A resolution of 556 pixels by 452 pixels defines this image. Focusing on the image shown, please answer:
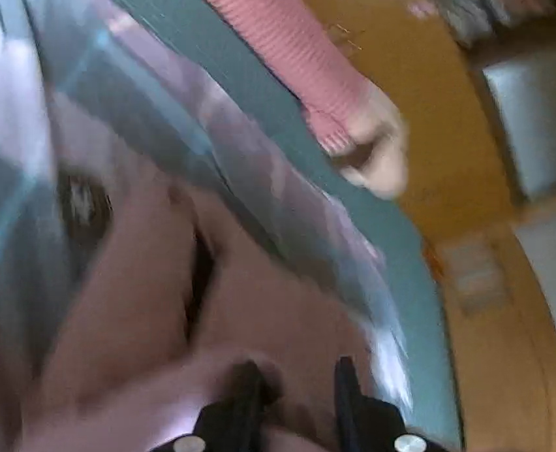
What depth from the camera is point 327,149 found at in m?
1.041

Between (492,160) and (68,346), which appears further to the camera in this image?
(492,160)

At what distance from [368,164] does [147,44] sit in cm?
70.3

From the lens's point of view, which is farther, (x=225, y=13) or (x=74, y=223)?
(x=225, y=13)

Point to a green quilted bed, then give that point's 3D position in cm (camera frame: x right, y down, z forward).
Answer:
[191,15], at (-18.0, -43.9, 74.0)

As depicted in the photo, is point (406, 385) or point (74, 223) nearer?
point (74, 223)

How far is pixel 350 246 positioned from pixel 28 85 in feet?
2.445

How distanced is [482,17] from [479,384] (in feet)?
4.392

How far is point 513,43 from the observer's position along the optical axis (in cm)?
112.4

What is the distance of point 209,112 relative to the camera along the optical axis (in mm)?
623

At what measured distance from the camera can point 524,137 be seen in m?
1.322

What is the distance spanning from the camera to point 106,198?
39.5 cm

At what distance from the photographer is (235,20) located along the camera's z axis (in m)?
0.825

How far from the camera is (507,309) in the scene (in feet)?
4.584

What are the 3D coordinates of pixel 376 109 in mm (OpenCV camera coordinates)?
(275, -334, 1083)

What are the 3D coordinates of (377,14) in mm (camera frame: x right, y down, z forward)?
(276, -614, 1019)

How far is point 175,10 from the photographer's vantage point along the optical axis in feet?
2.266

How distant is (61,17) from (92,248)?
1.031ft
